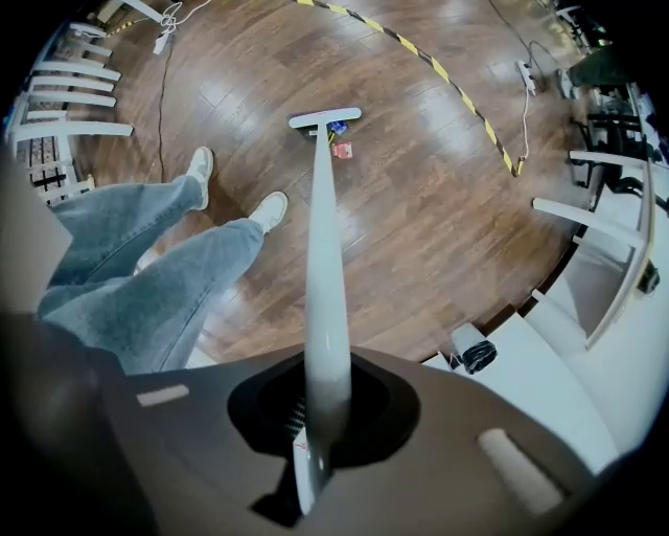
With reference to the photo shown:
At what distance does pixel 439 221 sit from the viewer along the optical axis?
23.68 inches

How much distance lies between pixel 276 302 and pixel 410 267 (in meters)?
0.694

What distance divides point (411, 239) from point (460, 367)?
4.045 ft

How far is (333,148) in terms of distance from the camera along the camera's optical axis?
1.624 feet

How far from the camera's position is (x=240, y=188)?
0.552 meters

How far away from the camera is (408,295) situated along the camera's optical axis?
0.773 meters

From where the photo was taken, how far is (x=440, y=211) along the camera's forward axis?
0.584 meters

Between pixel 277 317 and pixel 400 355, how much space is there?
91.9cm

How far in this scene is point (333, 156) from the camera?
20.07 inches

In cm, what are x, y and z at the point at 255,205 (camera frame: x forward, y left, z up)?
(58.4, 30.6, 23.9)

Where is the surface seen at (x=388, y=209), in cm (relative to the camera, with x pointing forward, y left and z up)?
(59.0, -22.9, 21.9)

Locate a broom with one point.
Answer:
[320, 242]

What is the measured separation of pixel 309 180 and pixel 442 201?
556mm

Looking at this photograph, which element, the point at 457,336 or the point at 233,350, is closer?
the point at 457,336

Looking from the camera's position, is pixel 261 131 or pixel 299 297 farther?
pixel 299 297

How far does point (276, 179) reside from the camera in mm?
543

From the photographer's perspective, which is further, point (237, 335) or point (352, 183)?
point (237, 335)

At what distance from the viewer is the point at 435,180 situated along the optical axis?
0.529m
